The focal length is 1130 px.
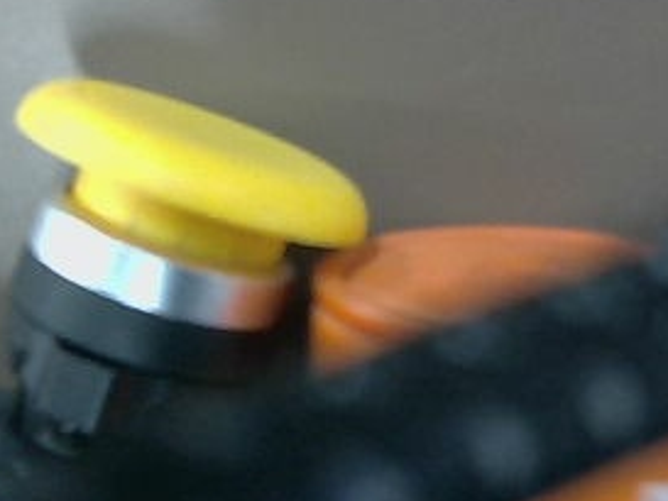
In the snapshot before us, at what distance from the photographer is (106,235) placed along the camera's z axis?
0.407 ft

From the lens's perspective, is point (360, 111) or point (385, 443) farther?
point (360, 111)

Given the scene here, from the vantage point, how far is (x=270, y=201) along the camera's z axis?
12.4 centimetres

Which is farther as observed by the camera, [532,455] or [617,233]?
[617,233]

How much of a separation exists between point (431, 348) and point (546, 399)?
0.014 metres

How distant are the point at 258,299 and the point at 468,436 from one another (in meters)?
0.028

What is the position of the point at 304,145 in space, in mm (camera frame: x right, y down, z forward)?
(-4, -14, 146)

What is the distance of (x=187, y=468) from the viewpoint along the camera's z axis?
12.3 cm

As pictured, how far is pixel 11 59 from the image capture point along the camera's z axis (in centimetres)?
14.4

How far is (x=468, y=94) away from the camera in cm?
14.5

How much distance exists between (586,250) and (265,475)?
0.175ft

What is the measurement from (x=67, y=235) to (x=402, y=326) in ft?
0.126

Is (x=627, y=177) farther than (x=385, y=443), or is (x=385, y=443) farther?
(x=627, y=177)

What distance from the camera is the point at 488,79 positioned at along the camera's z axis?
0.144 m

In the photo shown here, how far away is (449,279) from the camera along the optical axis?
0.442ft

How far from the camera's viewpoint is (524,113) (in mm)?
145

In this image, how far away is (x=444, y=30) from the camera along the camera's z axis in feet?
0.468

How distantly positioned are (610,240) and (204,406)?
5.8cm

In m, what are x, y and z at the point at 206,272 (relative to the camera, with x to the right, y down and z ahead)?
(-0.014, 0.002, 0.125)

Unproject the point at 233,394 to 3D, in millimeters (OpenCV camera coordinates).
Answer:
(-11, 16, 129)
